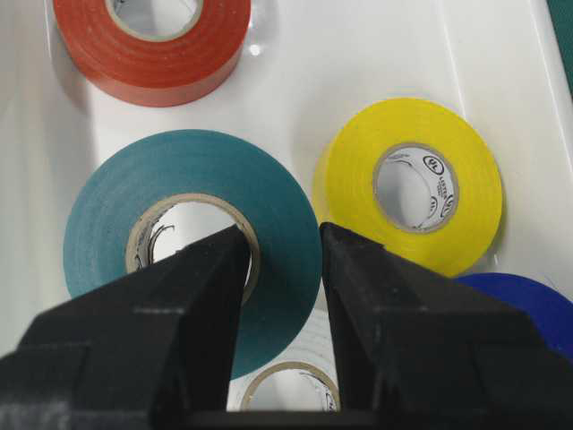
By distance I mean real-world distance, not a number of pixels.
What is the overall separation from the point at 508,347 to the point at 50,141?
19.2 centimetres

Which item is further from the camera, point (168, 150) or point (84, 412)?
point (168, 150)

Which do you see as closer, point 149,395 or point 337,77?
point 149,395

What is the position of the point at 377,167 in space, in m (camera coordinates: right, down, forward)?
(0.037, -0.023, 0.227)

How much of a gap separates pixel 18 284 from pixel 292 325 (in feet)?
0.375

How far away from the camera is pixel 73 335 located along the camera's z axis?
0.082 m

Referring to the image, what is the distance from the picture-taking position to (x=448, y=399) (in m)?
0.077

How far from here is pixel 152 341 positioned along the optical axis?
8.2cm

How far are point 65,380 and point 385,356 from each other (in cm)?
4.5

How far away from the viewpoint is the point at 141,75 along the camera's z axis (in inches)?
8.53

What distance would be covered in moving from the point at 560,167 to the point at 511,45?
0.194 feet

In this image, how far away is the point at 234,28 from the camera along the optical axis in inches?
8.94

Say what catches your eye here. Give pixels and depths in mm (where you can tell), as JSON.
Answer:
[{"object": "blue roll", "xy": [528, 310]}, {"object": "white roll", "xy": [286, 380], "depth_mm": 208}]

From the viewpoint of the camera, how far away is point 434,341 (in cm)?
8.1

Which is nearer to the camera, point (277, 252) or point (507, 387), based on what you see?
point (507, 387)

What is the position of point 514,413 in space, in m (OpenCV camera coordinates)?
(0.030, 0.025, 0.076)

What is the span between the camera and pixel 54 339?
0.266 ft

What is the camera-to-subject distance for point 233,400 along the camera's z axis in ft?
0.679
